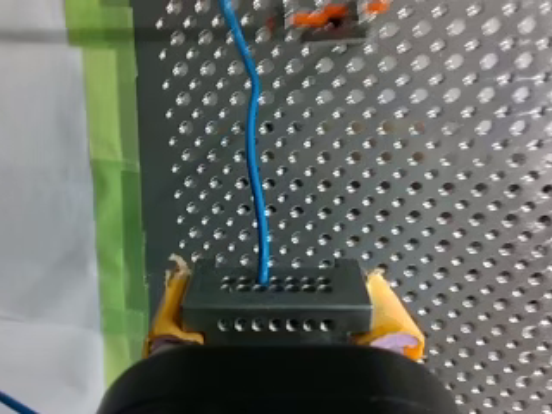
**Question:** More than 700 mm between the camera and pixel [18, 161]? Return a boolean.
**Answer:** False

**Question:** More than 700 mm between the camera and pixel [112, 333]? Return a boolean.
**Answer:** False

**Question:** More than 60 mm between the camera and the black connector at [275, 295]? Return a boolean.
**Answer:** True

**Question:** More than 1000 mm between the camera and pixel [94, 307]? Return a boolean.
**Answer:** False

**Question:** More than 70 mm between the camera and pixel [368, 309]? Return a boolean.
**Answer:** True

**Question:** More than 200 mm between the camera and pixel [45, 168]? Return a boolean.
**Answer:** True

